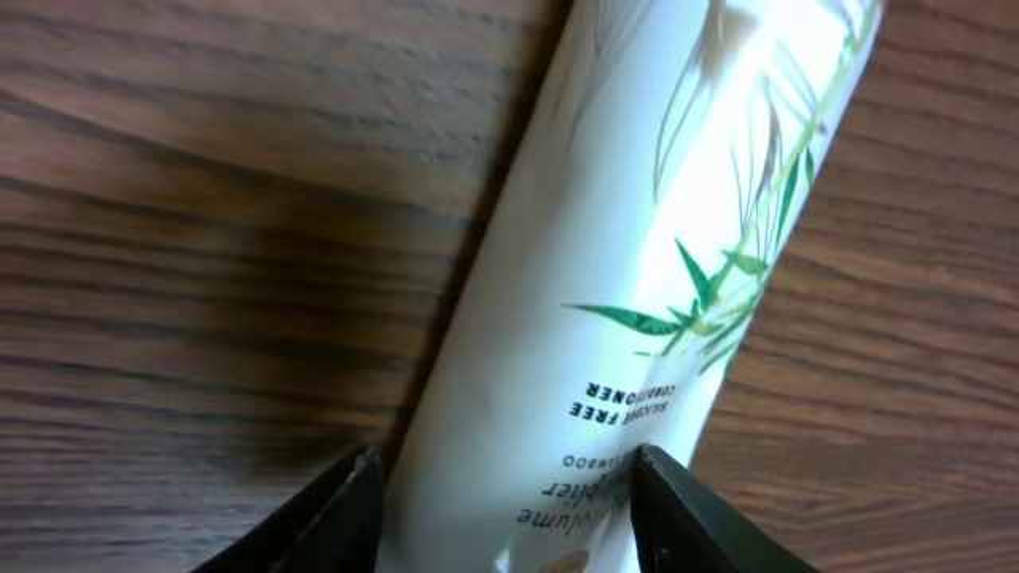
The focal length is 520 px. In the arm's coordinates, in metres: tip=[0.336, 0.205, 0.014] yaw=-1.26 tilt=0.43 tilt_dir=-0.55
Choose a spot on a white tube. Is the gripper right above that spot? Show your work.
White tube: at (698, 86)
Where the gripper would land: (503, 474)
Error right in the image ≈ 0.020 m
Error up in the image ≈ 0.065 m
Image right, in the arm's axes = (cos(yaw), sin(yaw)) = (cos(-1.26), sin(-1.26)) = (0.306, -0.952)
Image up, in the arm's axes = (-sin(yaw), cos(yaw)) = (0.952, 0.306)
Move = error right × image right + error up × image up = 0.020 × (0.306, -0.952) + 0.065 × (0.952, 0.306) = (0.068, 0.001) m
New position = tip + move = (0.336, 0.205) + (0.068, 0.001) = (0.404, 0.206) m
Length of the move = √(0.068² + 0.001²) = 0.068 m
Lined up (within 0.02 m)? 0.068 ≥ 0.02, so no
